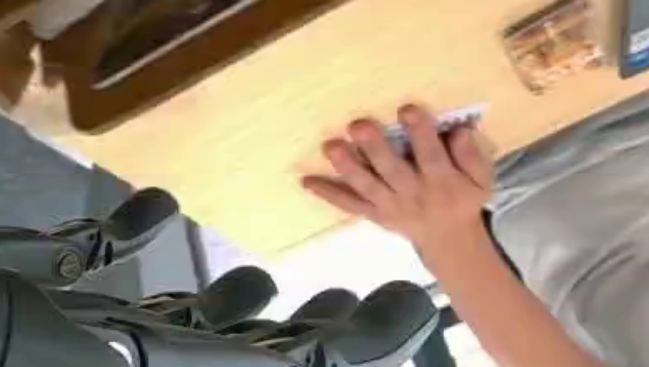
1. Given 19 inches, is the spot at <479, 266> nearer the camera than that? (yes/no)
No.
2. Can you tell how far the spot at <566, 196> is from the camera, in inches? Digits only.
38.9
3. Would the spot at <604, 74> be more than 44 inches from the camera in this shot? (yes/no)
No.
